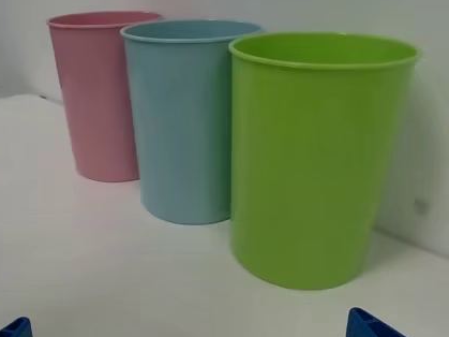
Prompt: How wide must the gripper open to fit around the green bin at (312, 140), in millimeters? Reply in plain English.
Response: The physical width of the green bin at (312, 140) comes out to 141 mm.

Prompt: Give an estimate of the overall length of the green bin at (312, 140). [millimeters] Reply in plain English.
Response: End to end, the green bin at (312, 140) spans about 259 mm.

Prompt: Estimate depth: the light blue bin at (180, 87). [millimeters] Reply in plain English.
Response: From where the picture was taken, the light blue bin at (180, 87) is about 437 mm away.

